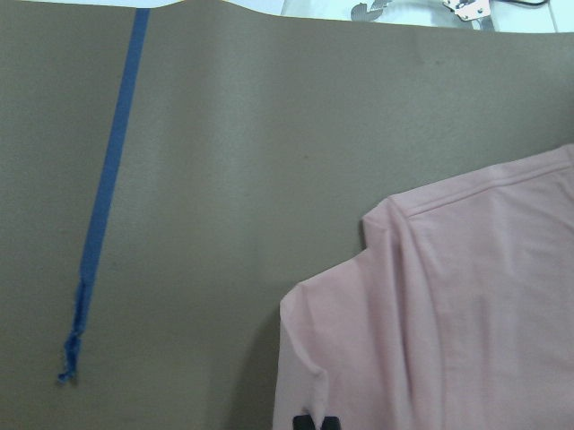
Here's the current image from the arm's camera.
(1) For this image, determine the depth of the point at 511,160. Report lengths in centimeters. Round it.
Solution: 28 cm.
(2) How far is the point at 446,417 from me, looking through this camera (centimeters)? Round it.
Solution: Around 22 cm.
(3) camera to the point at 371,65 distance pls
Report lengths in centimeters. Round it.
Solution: Roughly 30 cm.
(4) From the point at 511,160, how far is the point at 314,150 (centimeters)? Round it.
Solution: They're about 13 cm apart.
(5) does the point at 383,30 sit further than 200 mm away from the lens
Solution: yes
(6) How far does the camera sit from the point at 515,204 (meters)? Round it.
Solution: That's 0.26 m.
